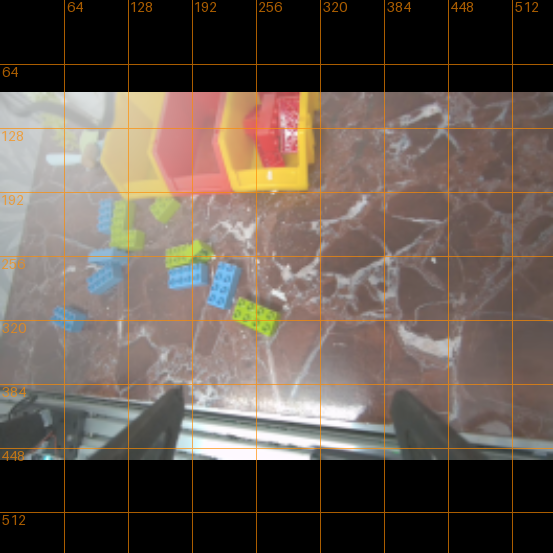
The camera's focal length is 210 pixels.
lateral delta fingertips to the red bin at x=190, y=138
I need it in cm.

left 16.7 cm

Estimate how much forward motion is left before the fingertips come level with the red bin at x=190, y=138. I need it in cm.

approximately 39.4 cm

